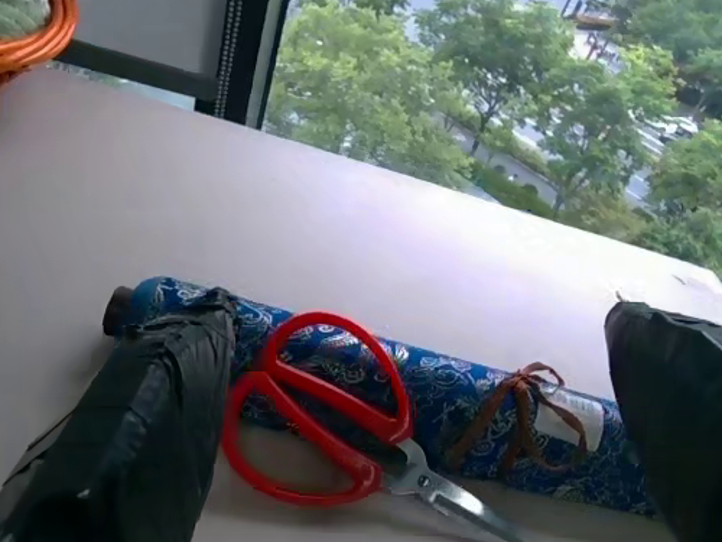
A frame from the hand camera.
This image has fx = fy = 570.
What's the camera depth reading for the blue patterned roll located at x=484, y=402 in cm? A rough figure will do. Just the number.

27

What's the camera's distance to the spot at pixel x=321, y=331 in cm? A rough figure will do. Just the number.

27

How far away from the viewer does the spot at pixel x=539, y=252 sit in cm? A rough figure will do. Just the number.

49

Tell me the distance from the camera to the spot at pixel x=445, y=534. (in cm) A rough figure will do. Just the number.

25

How far is the blue patterned roll located at x=484, y=402 from the spot at pixel x=539, y=252 in cm? A rough figure will do. Just the number.

26

Tell me how far into the scene the spot at pixel x=715, y=314 sits, measured from the camera. (in cm) A rough figure will do. Just the number.

50

